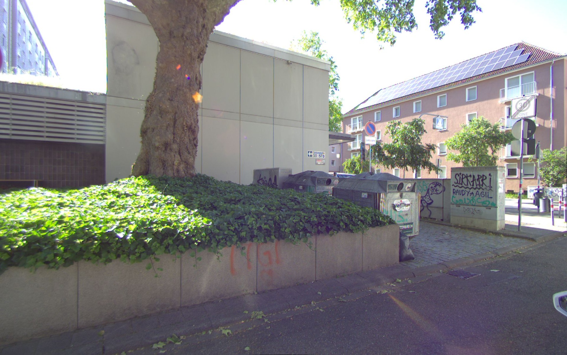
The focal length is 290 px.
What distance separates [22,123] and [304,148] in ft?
35.9

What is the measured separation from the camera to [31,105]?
916 cm

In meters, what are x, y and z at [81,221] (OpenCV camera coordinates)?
(-2.21, 0.44, 3.16)

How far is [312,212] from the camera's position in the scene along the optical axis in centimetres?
467

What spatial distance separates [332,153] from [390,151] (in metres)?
46.4

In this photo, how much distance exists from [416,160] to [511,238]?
33.4 ft

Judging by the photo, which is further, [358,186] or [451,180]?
[451,180]

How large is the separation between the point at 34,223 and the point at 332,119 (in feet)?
81.4

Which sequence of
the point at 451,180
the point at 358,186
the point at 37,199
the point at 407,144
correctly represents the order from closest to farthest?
the point at 37,199, the point at 358,186, the point at 451,180, the point at 407,144

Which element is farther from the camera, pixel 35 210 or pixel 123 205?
pixel 123 205

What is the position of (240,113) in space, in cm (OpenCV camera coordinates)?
(-197, -277, 1276)

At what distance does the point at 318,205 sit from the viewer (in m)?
4.95

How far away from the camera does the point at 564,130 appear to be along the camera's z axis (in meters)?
26.6

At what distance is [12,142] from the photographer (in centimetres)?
960

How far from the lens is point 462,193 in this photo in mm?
9526

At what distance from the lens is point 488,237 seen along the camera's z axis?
773 centimetres

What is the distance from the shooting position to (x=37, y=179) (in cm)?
990

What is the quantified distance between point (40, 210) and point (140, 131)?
3621 millimetres

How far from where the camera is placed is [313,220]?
449cm

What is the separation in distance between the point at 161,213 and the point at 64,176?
911 cm

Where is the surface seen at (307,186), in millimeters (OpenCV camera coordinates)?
(623, 185, 8143)

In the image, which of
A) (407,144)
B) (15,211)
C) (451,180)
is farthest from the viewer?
(407,144)

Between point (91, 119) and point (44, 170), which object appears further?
point (91, 119)
